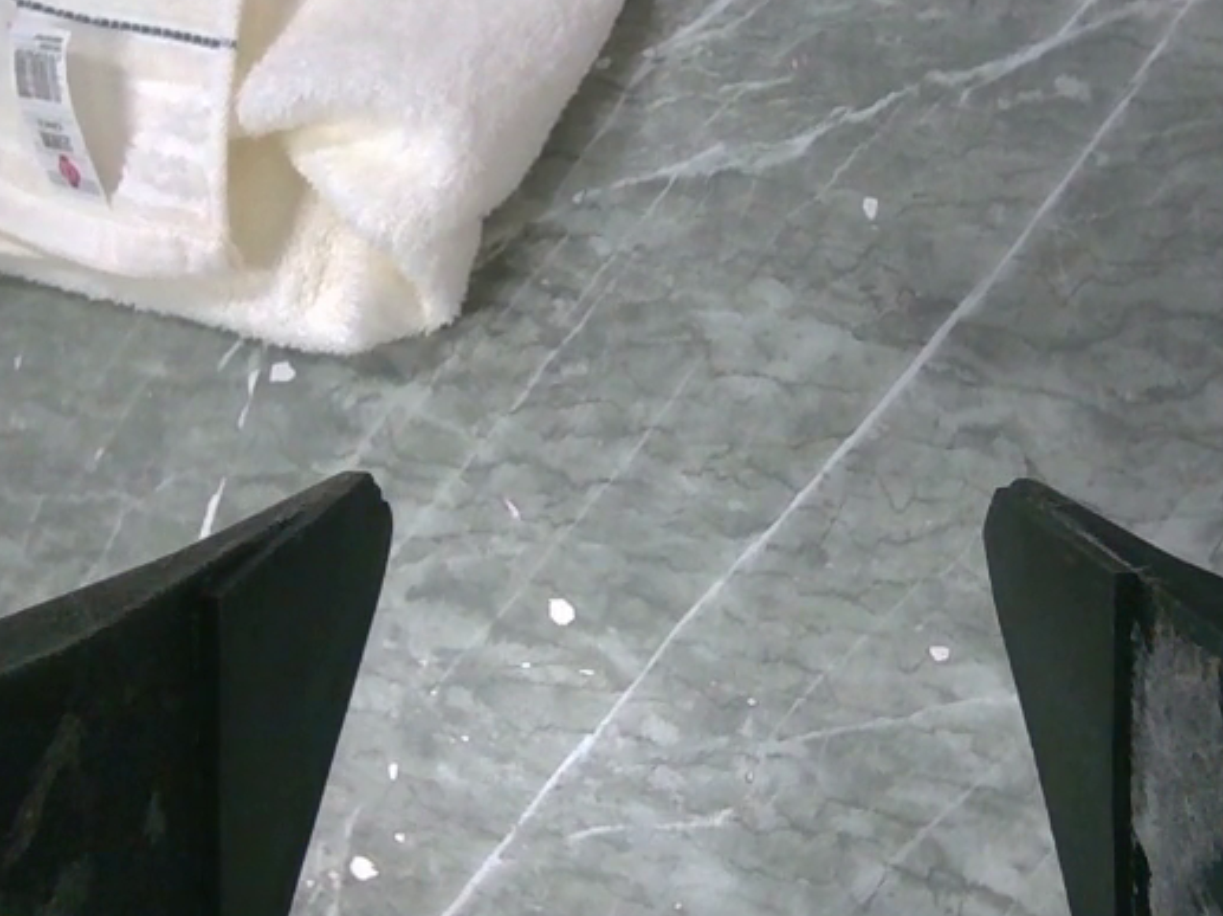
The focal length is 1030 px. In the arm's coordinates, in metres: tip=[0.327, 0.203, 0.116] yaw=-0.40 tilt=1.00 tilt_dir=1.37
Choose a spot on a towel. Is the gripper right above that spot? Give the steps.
Towel: pixel (185, 46)
Going straight down, the gripper lands at: (833, 494)
Gap right in the image ≈ -0.161 m
Gap up in the image ≈ 0.116 m
Image right, in the arm's axes = (cos(yaw), sin(yaw)) = (cos(-0.40), sin(-0.40)) = (0.921, -0.389)
Image up, in the arm's axes = (-sin(yaw), cos(yaw)) = (0.389, 0.921)
Move = gap right × image right + gap up × image up = -0.161 × (0.921, -0.389) + 0.116 × (0.389, 0.921) = (-0.103, 0.169) m
Target = tip + move = (0.327, 0.203) + (-0.103, 0.169) = (0.224, 0.372) m
Distance to move = √((-0.103)² + 0.169²) = 0.198 m
Lined up (within 0.02 m)? 0.198 ≥ 0.02, so no
